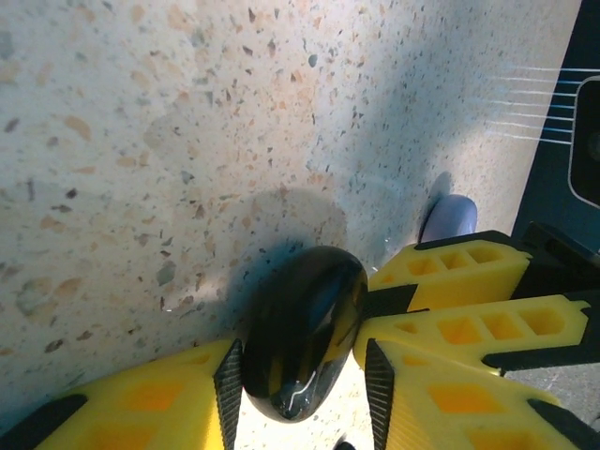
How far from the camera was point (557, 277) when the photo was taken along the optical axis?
0.128 metres

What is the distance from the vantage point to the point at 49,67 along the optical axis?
5.0 cm

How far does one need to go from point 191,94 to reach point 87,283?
0.128 ft

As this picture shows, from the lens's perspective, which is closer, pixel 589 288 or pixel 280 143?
pixel 280 143

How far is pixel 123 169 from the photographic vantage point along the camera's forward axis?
0.204 ft

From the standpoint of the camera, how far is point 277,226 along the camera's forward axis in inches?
3.94

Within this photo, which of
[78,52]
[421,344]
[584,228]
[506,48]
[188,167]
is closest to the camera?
[78,52]

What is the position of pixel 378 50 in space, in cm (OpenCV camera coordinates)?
(2.5, -5.6, 11.6)

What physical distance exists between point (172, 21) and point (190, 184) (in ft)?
0.096

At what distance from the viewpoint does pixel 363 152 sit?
0.417ft

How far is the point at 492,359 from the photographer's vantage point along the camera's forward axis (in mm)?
93

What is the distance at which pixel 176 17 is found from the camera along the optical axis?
0.204ft

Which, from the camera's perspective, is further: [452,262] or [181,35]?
[452,262]

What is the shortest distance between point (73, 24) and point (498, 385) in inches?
3.57

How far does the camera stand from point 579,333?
96 mm

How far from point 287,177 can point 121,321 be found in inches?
2.05

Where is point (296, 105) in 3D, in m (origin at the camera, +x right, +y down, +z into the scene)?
(-0.001, -0.030, 0.093)

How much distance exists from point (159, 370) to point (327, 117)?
0.253ft

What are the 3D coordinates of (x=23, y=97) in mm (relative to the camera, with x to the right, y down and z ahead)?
(-37, -17, 49)

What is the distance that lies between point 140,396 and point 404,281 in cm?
9.1

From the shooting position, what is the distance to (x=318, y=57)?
9.4 cm

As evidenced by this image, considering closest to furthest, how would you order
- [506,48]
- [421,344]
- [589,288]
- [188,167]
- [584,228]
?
[188,167]
[421,344]
[589,288]
[506,48]
[584,228]

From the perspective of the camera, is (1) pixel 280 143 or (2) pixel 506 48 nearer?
(1) pixel 280 143
